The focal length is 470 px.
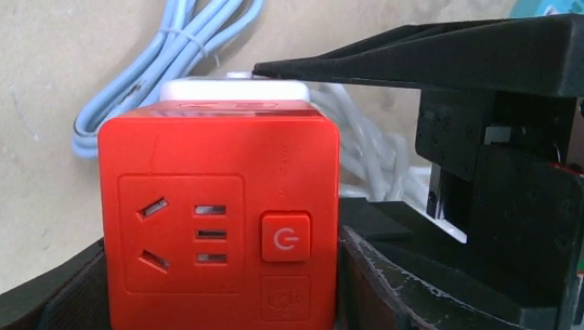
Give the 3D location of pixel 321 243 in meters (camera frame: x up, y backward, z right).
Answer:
(-0.020, -0.120, 0.007)

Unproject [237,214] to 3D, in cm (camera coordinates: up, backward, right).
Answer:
(-1.2, -11.6, -1.4)

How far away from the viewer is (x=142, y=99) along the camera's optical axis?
27.1 cm

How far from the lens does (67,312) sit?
9.4 centimetres

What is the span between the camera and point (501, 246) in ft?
0.559

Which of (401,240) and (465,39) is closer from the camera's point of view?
(465,39)

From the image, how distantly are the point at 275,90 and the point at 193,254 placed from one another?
61mm

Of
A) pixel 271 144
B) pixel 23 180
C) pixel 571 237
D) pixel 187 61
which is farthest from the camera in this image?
pixel 187 61

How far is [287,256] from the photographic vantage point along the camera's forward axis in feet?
0.386

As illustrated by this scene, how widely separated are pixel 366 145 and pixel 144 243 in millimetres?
253

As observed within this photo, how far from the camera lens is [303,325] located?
122mm

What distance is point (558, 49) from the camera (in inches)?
5.01

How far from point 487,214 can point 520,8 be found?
0.320 m

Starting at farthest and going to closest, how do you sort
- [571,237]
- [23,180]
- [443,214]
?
[23,180] → [443,214] → [571,237]

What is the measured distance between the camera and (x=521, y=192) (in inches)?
6.33

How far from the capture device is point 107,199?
11.4 cm

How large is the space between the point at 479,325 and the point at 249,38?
261 mm

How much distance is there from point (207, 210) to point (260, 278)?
0.022 metres

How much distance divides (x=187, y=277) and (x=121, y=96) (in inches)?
7.20

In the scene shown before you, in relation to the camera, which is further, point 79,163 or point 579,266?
point 79,163

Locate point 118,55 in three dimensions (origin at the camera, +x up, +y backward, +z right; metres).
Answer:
(0.066, -0.272, -0.105)

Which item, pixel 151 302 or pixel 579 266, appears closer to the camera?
pixel 151 302

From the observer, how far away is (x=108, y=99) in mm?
264
